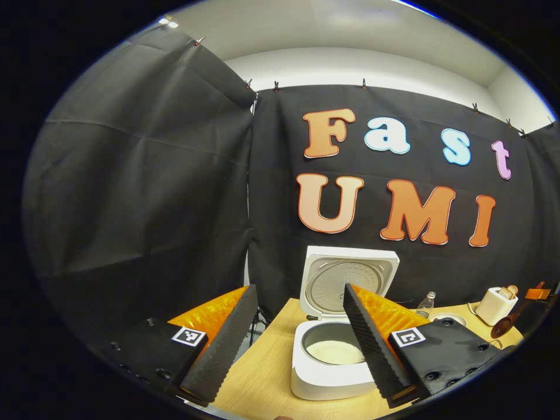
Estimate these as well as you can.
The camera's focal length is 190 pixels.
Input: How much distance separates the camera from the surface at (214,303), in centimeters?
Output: Roughly 11.4 centimeters.
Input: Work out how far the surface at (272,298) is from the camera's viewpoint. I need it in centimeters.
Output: Roughly 101.9 centimeters.
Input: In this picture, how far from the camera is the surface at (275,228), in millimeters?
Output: Roughly 1006 millimeters.
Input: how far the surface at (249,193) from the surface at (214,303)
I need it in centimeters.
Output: Roughly 96.5 centimeters.
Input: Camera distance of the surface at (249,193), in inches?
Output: Roughly 41.4 inches.
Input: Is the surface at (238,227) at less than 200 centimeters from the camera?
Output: Yes.
